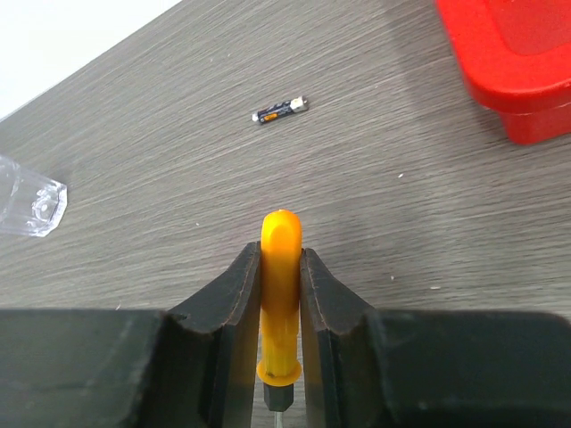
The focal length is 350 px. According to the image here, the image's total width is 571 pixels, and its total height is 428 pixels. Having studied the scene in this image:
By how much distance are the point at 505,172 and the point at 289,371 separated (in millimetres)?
140

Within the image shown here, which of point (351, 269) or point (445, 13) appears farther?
point (351, 269)

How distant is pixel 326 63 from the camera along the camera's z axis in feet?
0.81

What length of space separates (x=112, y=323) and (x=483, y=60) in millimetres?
128

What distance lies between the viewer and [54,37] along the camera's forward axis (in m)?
0.45

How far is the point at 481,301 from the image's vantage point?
0.16 m

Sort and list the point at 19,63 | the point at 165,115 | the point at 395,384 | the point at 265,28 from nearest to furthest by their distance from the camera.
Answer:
the point at 395,384
the point at 265,28
the point at 165,115
the point at 19,63

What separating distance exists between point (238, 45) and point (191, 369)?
1.007 ft

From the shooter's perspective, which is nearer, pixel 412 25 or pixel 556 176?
pixel 556 176

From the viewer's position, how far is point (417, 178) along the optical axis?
193 millimetres

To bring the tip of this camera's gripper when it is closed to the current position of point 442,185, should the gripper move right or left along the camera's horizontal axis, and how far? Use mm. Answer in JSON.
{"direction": "right", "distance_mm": 86}

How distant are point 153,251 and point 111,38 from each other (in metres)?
0.32

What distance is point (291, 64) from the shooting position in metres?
0.27

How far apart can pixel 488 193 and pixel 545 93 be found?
0.255ft

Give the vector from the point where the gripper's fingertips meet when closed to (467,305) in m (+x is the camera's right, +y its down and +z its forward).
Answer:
(0.088, 0.026, 0.015)

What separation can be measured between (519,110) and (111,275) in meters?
0.32

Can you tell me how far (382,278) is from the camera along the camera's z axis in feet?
0.62

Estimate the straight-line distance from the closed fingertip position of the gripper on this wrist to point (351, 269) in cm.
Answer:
6.4

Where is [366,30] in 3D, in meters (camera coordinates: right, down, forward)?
(0.054, -0.125, 0.238)

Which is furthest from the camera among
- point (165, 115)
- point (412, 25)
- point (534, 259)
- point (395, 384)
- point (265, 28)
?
point (165, 115)

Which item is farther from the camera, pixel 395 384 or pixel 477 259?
pixel 477 259

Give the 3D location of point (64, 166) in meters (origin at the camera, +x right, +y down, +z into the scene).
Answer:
(-0.261, -0.056, 0.406)

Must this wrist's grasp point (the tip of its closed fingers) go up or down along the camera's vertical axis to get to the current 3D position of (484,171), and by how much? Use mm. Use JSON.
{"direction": "up", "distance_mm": 39}

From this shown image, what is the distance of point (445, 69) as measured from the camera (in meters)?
0.20

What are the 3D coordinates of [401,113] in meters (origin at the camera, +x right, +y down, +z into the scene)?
(0.069, -0.060, 0.208)

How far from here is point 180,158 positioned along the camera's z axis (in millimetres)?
301

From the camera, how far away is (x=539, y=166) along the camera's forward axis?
0.17 m
